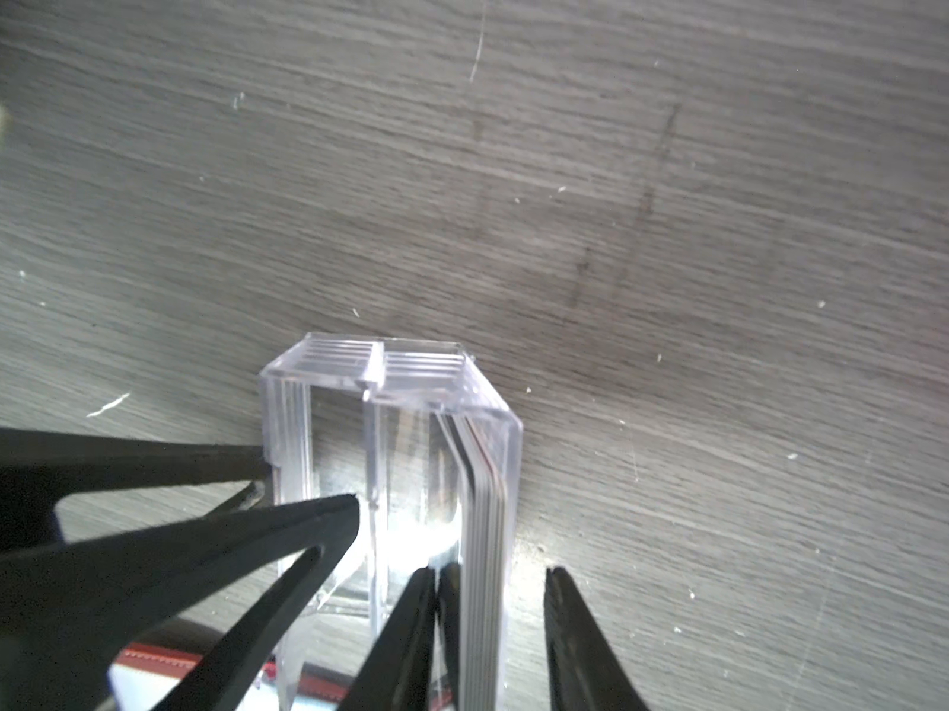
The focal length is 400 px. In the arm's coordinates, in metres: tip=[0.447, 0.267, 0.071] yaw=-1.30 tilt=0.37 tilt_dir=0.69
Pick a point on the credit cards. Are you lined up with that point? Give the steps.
Credit cards: pixel (481, 540)
Going straight down, the gripper lands at: (494, 586)
Gap right in the image ≈ -0.003 m
Gap up in the image ≈ 0.011 m
Image right, in the arm's axes = (cos(yaw), sin(yaw)) = (cos(-1.30), sin(-1.30)) = (0.267, -0.964)
Image up, in the arm's axes = (-sin(yaw), cos(yaw)) = (0.964, 0.267)
Move = gap right × image right + gap up × image up = -0.003 × (0.267, -0.964) + 0.011 × (0.964, 0.267) = (0.010, 0.006) m
Target = tip + move = (0.447, 0.267) + (0.010, 0.006) = (0.457, 0.273) m
Distance to move = √(0.010² + 0.006²) = 0.012 m
Lined up (within 0.02 m)? 0.012 < 0.02, so yes
